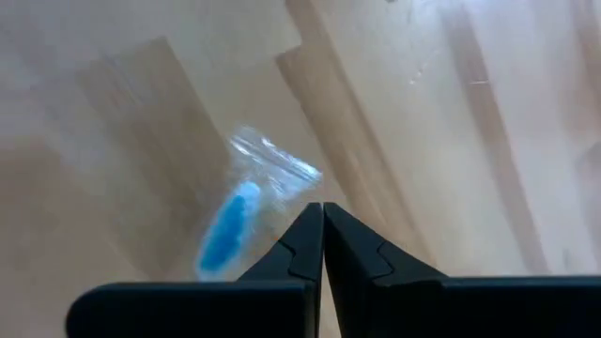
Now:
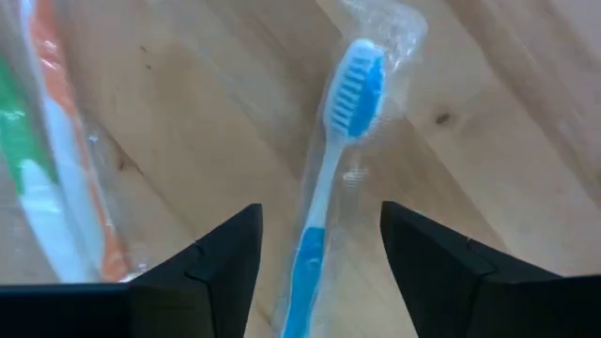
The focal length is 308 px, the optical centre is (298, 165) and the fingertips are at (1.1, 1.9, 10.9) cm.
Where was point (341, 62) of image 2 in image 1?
[226, 201]
